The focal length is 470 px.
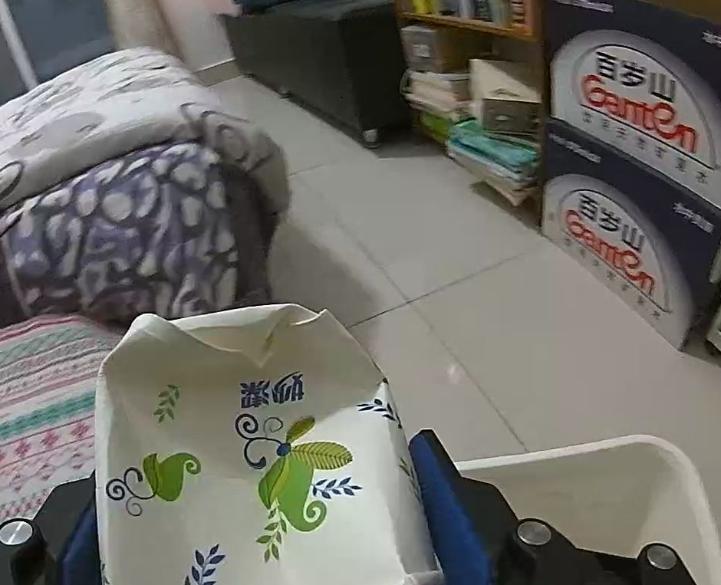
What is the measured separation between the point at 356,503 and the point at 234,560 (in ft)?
0.086

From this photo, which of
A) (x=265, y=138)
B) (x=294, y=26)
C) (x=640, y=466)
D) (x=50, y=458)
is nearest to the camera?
(x=640, y=466)

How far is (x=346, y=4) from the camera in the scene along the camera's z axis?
1.114m

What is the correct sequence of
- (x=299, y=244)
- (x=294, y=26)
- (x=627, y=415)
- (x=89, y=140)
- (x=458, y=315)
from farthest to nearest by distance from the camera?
(x=294, y=26)
(x=299, y=244)
(x=458, y=315)
(x=627, y=415)
(x=89, y=140)

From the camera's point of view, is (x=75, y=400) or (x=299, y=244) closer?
(x=75, y=400)

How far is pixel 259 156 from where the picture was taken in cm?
62.8

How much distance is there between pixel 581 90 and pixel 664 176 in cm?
19.0

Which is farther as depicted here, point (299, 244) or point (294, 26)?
point (294, 26)

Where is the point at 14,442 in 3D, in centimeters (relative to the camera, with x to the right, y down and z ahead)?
(-28.7, 12.5, 30.5)

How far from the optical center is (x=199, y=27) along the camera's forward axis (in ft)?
6.753

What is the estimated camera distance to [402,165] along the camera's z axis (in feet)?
3.822

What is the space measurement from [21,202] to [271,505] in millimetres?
578

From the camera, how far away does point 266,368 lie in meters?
0.103

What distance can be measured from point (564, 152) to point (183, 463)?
0.799m

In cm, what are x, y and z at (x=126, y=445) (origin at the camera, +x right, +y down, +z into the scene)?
(-4.5, 3.0, 8.1)

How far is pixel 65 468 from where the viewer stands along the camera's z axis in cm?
28.8

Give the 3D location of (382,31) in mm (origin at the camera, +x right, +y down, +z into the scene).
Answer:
(77, -645, 1046)

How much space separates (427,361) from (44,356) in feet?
1.662

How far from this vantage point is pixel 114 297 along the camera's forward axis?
19.26 inches

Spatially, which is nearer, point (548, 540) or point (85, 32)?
point (548, 540)

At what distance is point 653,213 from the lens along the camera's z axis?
1.950ft

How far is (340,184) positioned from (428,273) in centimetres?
40.6

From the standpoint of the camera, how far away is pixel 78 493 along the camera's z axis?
76mm
